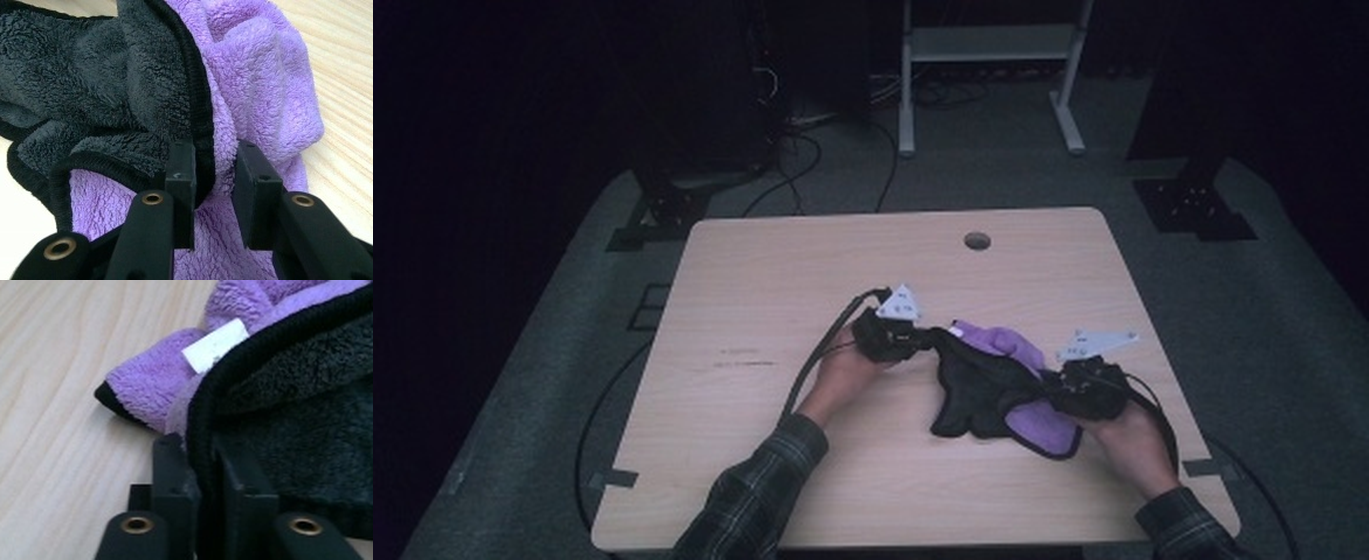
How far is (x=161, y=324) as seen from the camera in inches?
8.53

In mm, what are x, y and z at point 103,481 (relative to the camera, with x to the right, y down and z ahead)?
(-35, 26, 157)

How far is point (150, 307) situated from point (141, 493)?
16.0 centimetres

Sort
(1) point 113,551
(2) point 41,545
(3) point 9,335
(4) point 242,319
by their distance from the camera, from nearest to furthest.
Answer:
1. (1) point 113,551
2. (2) point 41,545
3. (4) point 242,319
4. (3) point 9,335

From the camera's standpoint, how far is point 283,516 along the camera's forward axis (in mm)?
74

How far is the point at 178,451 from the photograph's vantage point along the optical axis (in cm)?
9.8

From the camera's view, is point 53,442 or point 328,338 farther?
point 53,442

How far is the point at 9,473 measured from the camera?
159 mm

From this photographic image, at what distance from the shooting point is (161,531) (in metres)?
0.07

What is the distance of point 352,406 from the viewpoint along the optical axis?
122 millimetres

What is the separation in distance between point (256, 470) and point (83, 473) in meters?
0.10

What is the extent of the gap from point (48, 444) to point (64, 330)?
0.08 m

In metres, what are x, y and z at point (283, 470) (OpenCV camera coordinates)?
(0.029, 0.016, 0.118)

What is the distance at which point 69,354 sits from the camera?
8.00 inches

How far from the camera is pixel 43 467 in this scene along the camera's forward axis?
0.16 m

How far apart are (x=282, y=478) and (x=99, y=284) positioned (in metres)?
0.18

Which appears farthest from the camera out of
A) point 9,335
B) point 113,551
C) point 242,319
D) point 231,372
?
point 9,335

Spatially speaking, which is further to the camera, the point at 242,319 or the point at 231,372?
the point at 242,319

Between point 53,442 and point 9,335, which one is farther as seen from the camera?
point 9,335

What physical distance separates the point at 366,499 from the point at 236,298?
0.313 feet

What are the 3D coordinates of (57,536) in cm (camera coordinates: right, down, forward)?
(-5.0, 4.5, 14.2)

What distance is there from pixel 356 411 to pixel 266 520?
0.203 feet

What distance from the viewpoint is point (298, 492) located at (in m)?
0.11
